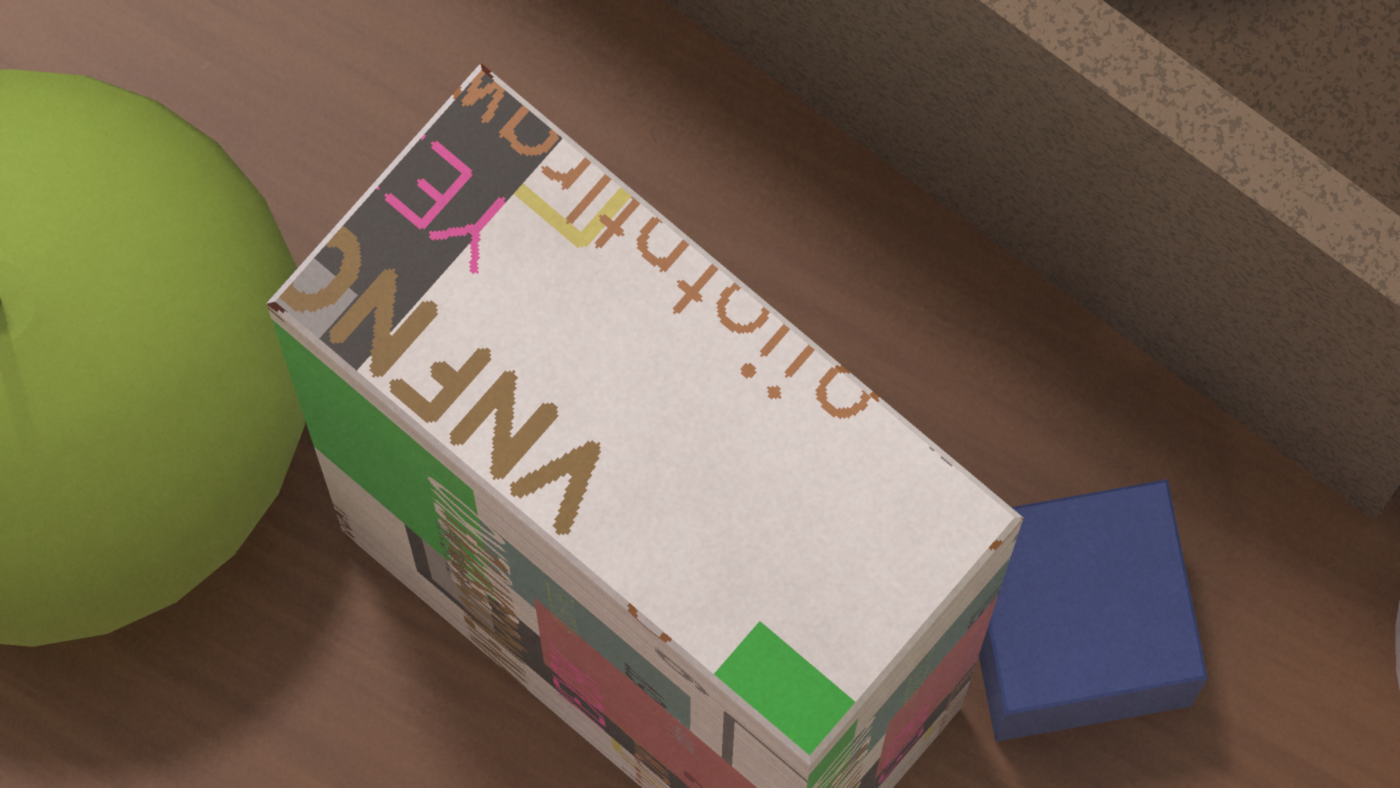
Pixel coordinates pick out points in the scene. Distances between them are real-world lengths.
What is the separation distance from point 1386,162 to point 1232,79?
0.087ft

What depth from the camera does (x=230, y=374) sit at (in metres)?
0.84

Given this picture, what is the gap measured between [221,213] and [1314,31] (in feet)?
0.58

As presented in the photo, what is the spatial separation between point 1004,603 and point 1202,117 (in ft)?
0.35

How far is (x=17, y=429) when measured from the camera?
823mm

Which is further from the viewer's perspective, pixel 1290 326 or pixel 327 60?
pixel 327 60

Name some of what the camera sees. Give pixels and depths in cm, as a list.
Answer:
- block (1092, 615): 86.4 cm

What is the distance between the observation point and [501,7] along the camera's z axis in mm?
912

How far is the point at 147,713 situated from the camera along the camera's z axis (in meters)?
0.89

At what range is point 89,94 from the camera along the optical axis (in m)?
0.85

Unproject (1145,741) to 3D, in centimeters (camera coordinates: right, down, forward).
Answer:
(6.6, 5.2, 89.0)

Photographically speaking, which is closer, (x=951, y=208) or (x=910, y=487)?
(x=910, y=487)

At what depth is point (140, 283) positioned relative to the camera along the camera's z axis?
2.719 ft

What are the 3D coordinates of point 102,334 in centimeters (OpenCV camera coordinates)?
(-8.3, -0.8, 82.5)

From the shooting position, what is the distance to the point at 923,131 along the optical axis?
873 mm

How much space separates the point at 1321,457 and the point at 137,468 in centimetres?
17.9

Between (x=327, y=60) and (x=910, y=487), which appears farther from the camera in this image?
(x=327, y=60)

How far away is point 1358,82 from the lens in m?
0.91
